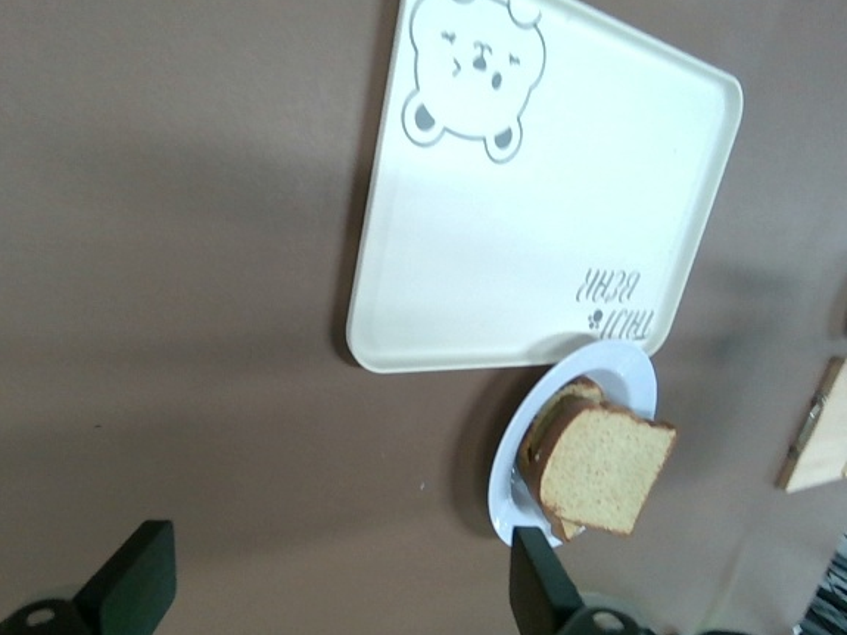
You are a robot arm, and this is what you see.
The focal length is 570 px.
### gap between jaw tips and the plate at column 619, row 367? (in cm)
43.2 centimetres from the fingertips.

